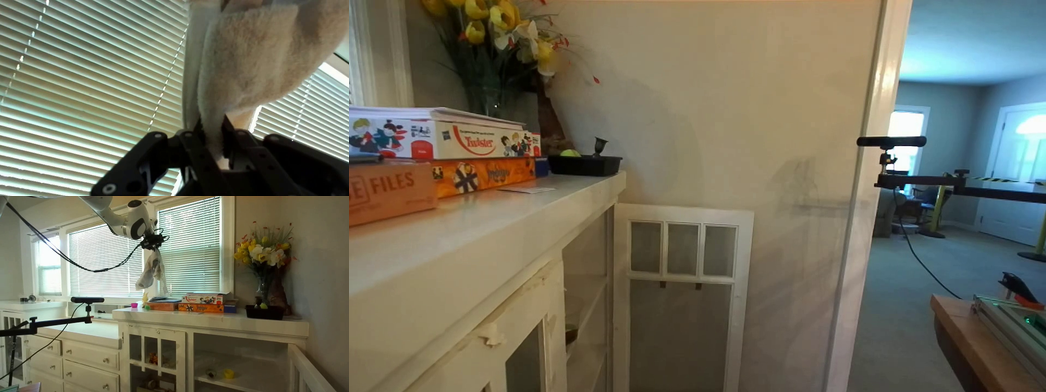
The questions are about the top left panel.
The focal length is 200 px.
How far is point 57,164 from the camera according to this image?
48.1cm

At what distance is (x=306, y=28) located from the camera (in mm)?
146

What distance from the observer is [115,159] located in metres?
0.53

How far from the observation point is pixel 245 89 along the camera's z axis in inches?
5.74

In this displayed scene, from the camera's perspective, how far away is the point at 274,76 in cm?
15.4

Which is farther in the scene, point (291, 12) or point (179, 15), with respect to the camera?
point (179, 15)

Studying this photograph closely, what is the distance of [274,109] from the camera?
71.4 cm

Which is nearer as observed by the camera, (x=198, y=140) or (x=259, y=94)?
(x=198, y=140)

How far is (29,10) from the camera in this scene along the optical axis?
1.455 feet

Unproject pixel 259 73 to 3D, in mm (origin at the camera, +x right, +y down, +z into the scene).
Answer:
(62, -19, 147)

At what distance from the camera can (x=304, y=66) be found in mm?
157

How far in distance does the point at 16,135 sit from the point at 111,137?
0.20 metres

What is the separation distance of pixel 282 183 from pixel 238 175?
0.02 metres

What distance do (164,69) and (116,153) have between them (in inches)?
10.41

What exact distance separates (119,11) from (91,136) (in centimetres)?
32.5

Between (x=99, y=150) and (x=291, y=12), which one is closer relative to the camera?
(x=291, y=12)

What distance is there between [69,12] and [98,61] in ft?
0.41

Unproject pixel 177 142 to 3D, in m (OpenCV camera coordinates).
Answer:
(0.001, 0.027, 0.120)

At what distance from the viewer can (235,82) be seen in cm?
14.1

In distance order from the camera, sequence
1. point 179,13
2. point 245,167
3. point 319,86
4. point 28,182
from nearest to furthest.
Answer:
point 245,167, point 28,182, point 179,13, point 319,86

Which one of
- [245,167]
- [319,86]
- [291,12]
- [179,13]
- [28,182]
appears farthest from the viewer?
[319,86]

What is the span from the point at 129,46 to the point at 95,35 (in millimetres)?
83

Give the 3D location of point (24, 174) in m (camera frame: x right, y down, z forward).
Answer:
(-0.344, 0.173, 0.457)
